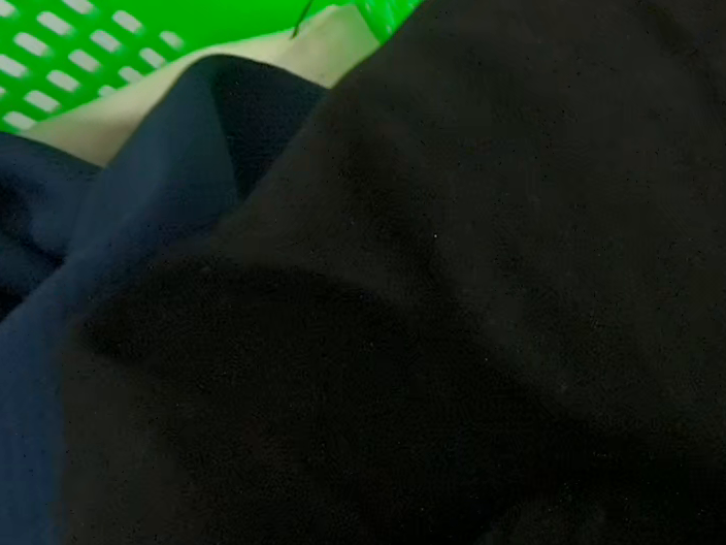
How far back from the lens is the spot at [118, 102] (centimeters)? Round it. 18 cm
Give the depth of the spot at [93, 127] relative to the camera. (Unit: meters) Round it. 0.18 m
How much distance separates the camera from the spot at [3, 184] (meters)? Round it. 0.16 m
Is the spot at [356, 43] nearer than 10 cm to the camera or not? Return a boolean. false
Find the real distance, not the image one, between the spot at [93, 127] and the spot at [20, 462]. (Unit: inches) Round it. 3 in
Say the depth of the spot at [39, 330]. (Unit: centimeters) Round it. 12 cm
